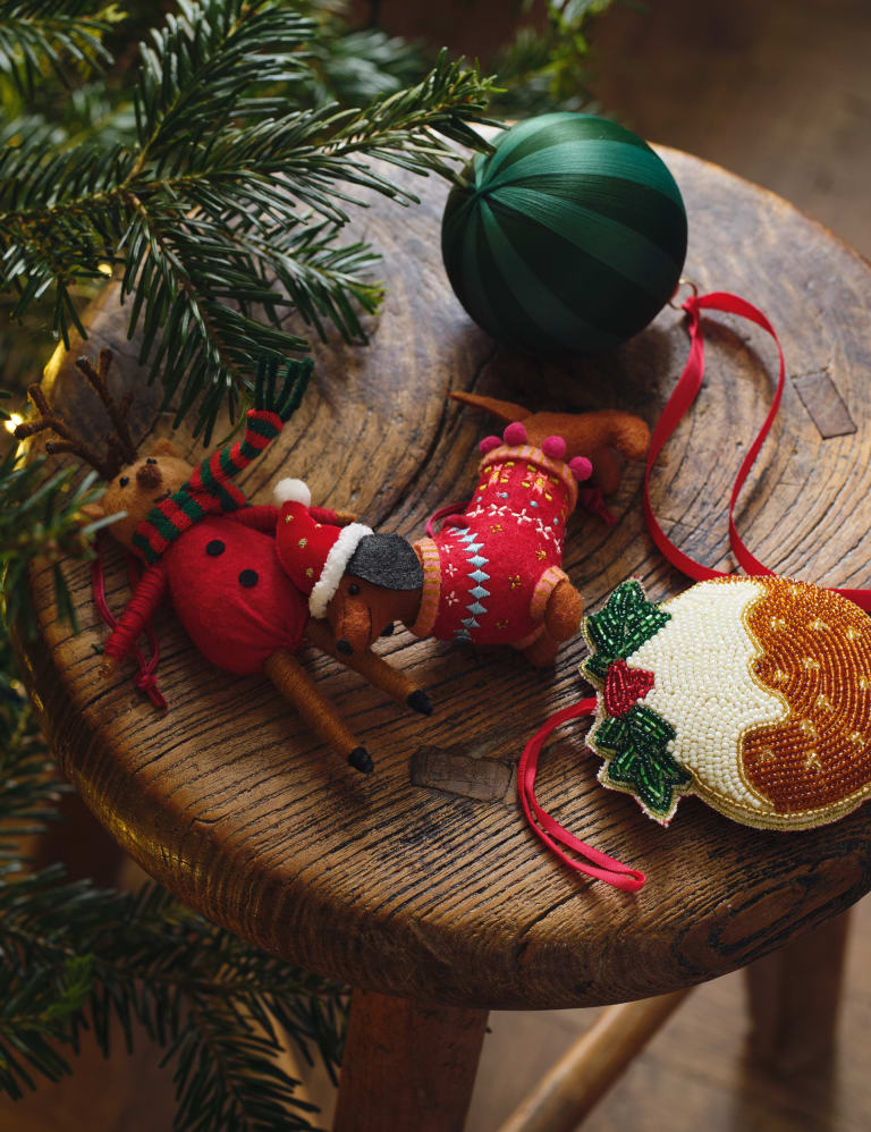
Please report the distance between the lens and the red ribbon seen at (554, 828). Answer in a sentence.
The depth is 47.7 cm.

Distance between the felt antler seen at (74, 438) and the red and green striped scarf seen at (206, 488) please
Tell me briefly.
Estimated: 5.5 cm.

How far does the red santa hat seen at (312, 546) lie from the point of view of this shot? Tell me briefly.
Maybe 48.1 cm.

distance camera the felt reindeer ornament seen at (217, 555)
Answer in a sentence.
The camera is 49.0 cm from the felt reindeer ornament seen at (217, 555).

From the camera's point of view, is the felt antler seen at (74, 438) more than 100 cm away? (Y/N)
N

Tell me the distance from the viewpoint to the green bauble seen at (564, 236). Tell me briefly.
Roughly 50.2 cm.

